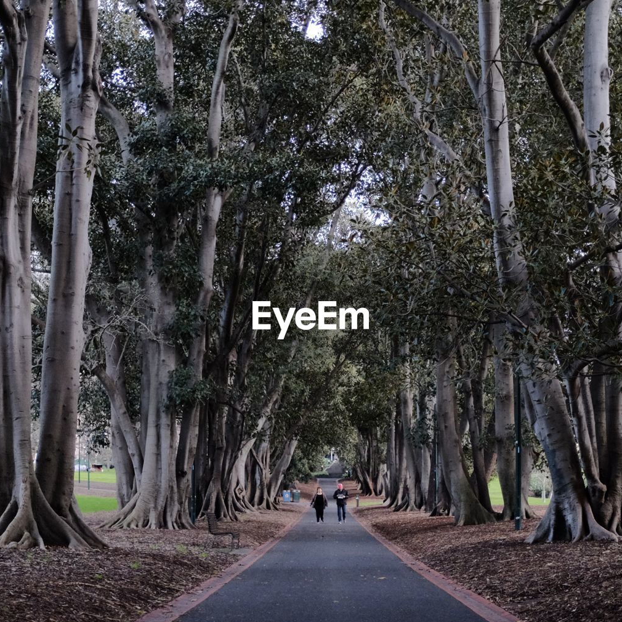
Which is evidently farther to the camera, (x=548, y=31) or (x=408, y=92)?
(x=408, y=92)

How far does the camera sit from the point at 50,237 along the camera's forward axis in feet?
85.5

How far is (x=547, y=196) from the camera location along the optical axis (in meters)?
13.4

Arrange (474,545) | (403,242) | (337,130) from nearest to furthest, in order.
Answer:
(403,242)
(474,545)
(337,130)

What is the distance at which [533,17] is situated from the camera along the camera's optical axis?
52.1 ft

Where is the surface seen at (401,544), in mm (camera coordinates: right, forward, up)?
(2346, 26181, -6060)

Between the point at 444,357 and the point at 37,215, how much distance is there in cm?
1071

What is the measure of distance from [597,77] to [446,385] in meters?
12.9

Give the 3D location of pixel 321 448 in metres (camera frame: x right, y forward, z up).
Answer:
(0.69, 64.22, -8.75)

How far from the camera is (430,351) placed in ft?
65.8

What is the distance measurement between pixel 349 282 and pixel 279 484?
2940cm

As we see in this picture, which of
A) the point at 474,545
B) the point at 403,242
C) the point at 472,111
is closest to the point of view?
the point at 403,242

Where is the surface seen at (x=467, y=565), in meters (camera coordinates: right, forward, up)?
(2.59, 16.68, -4.22)

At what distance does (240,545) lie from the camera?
23.6m

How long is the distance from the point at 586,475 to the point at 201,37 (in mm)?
15807

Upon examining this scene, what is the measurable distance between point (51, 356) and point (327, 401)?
89.9ft

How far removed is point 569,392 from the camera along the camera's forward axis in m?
17.0

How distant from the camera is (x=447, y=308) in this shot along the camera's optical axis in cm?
1751

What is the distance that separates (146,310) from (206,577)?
10950 millimetres

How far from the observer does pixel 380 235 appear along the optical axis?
721 inches

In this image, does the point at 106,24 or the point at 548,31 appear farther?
the point at 106,24

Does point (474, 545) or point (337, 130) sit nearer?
point (474, 545)

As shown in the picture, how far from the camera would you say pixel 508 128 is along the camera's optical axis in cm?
2216
